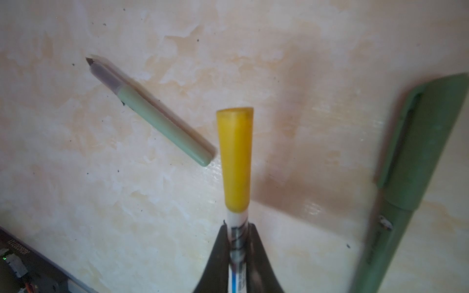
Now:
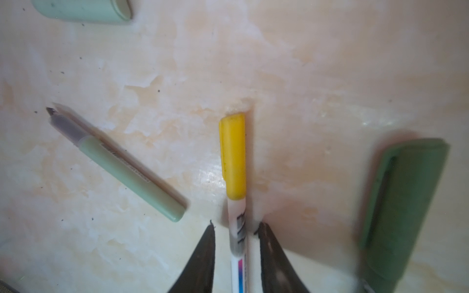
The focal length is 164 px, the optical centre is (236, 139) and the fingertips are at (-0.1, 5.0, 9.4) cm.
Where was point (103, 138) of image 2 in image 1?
[138, 88]
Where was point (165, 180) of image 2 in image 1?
[194, 129]
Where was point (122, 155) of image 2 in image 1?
[156, 105]
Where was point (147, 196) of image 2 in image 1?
[178, 141]
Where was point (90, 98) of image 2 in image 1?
[129, 49]
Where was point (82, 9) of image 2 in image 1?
out of view
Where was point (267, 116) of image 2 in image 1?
[300, 62]
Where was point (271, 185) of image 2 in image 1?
[298, 130]
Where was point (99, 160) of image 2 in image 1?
[135, 106]
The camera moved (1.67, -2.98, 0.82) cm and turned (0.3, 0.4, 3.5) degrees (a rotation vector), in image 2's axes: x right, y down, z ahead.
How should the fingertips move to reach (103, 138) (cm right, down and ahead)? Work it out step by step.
Match in image 1: (138, 88)
Lens distortion: small, but non-square pixels can throw off triangulation
Depth by eye ≈ 11.6 cm
Right of the camera = (x - centre x) · depth / focal length = (103 - 236) · 11.6 / 164 = -9.4 cm
Down from the camera = (y - centre y) · depth / focal length = (138 - 139) · 11.6 / 164 = -0.1 cm
Offset = (right, down, depth) - fingertips = (-9.4, -0.1, 11.6) - (-0.1, 5.0, 9.4) = (-9.3, -5.1, 2.2) cm
Between the fingers? no
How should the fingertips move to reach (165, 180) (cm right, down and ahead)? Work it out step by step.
Match in image 1: (194, 129)
Lens distortion: small
Corrected for the turn = (194, 129) rotated by (-0.3, -0.4, -3.5) degrees = (192, 132)
Disparity in y = 132 - 180 = -48 px
Pixels from centre = 132 - 139 = -7 px
Depth = (focal length · move down - pixels from centre · move ahead) / disparity = (164 · (-2.98) - (-7) · 0.82) / (-48) = (-488.72 - (-5.74)) / (-48) = -482.98 / (-48) = 10.1 cm
Right of the camera = (x - centre x) · depth / focal length = (165 - 236) · 10.1 / 164 = -4.4 cm
Down from the camera = (y - centre y) · depth / focal length = (180 - 139) · 10.1 / 164 = 2.5 cm
Offset = (right, down, depth) - fingertips = (-4.4, 2.5, 10.1) - (-0.1, 5.0, 9.4) = (-4.3, -2.5, 0.7) cm
Between the fingers? no
